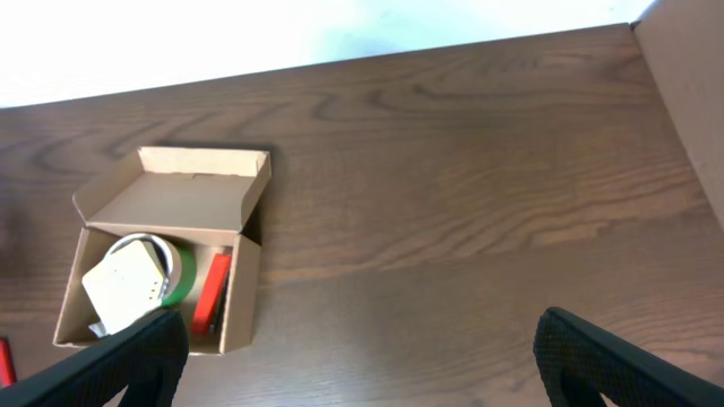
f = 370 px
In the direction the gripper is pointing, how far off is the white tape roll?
About 12.0 in.
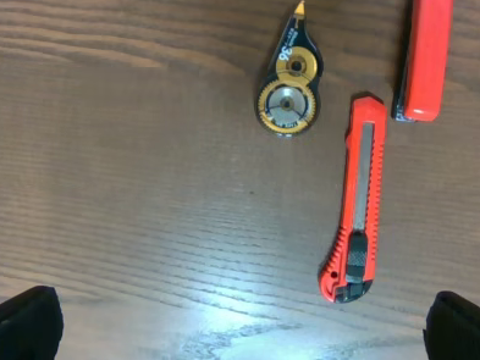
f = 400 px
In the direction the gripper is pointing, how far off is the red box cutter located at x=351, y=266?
About 6.0 in.
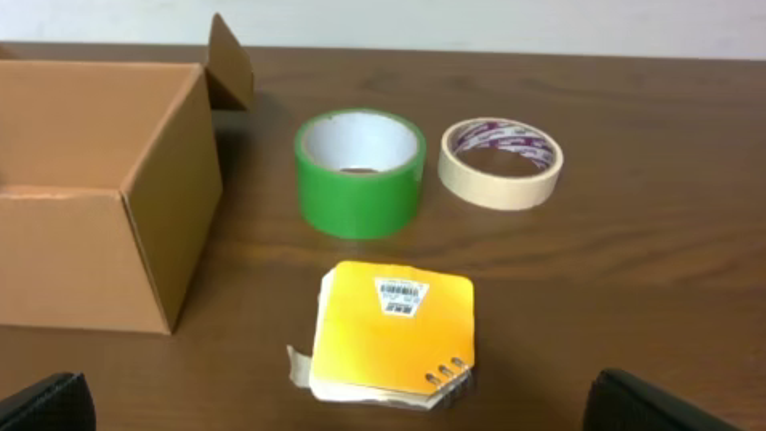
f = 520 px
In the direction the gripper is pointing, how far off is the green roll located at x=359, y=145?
About 12.4 in.
